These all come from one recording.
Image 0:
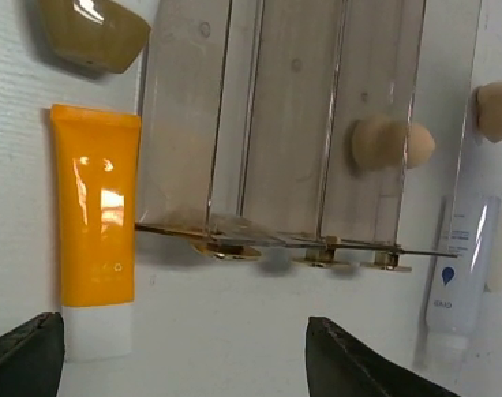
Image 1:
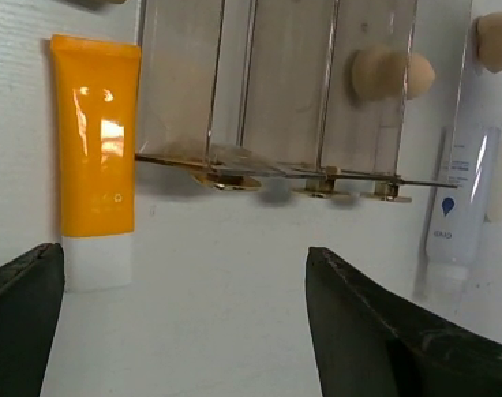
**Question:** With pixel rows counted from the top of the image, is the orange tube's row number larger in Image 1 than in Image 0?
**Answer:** No.

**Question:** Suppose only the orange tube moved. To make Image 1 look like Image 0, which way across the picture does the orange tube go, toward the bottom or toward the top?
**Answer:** Toward the bottom.

